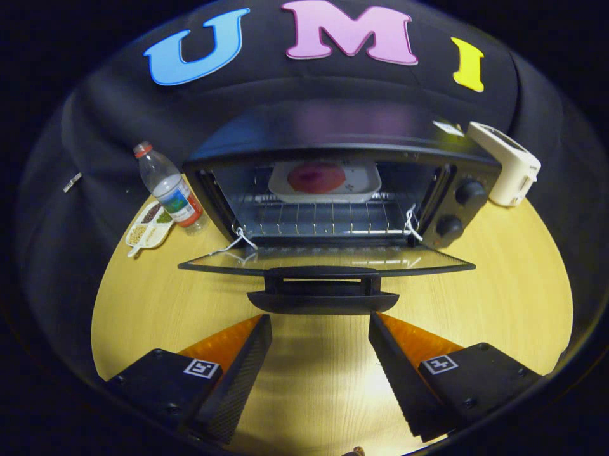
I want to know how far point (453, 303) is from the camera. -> about 20.7 cm
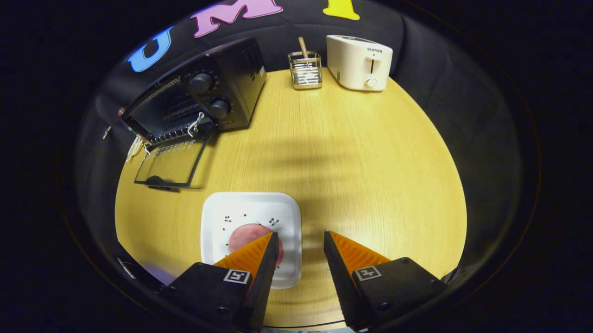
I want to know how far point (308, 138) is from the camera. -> about 24.9 cm
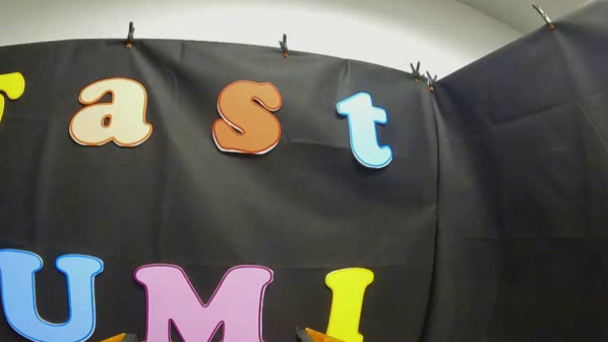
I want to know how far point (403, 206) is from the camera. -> about 95.3 cm
